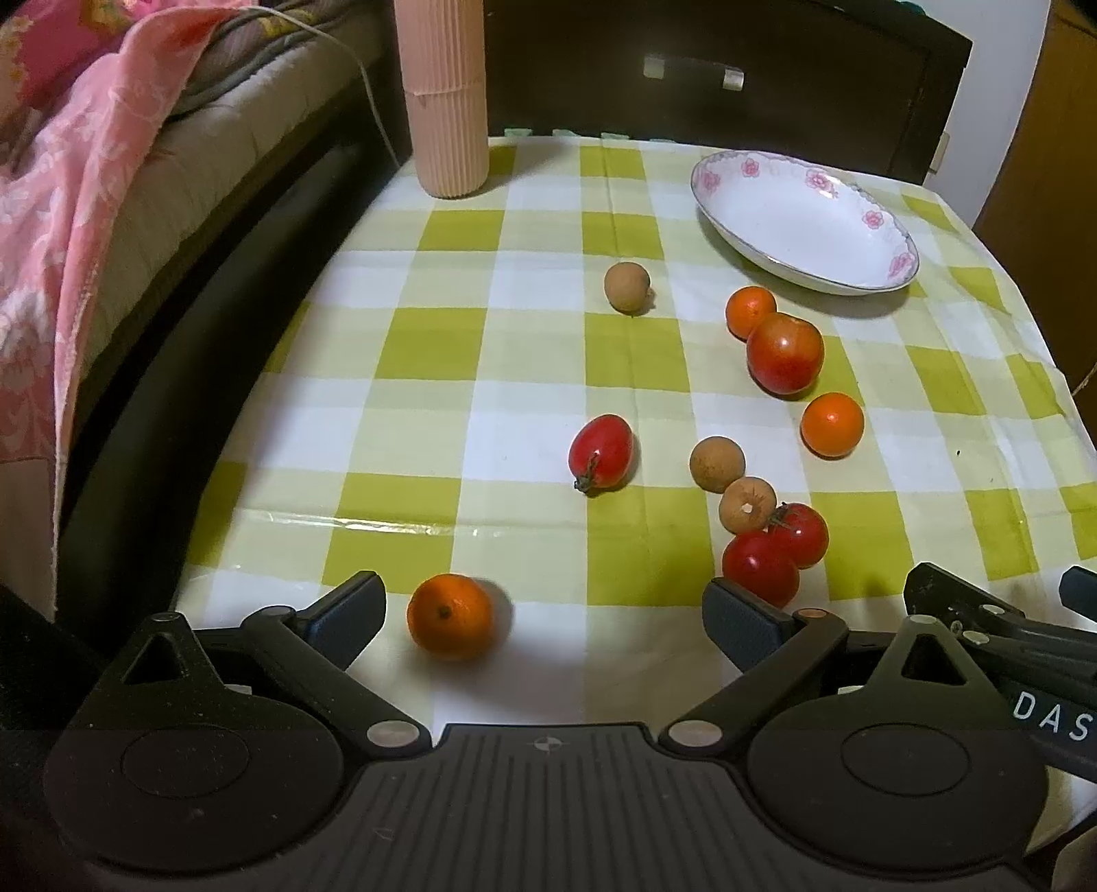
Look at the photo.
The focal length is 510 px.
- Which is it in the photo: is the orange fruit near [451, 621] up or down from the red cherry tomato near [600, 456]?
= down
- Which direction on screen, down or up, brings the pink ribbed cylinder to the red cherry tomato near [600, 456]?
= down
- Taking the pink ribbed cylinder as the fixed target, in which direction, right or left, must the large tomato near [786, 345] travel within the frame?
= left
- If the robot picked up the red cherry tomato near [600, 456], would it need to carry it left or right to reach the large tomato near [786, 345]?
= right
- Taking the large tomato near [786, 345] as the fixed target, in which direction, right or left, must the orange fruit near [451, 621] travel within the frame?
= right
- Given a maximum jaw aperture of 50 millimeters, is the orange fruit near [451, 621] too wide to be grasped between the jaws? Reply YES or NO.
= NO
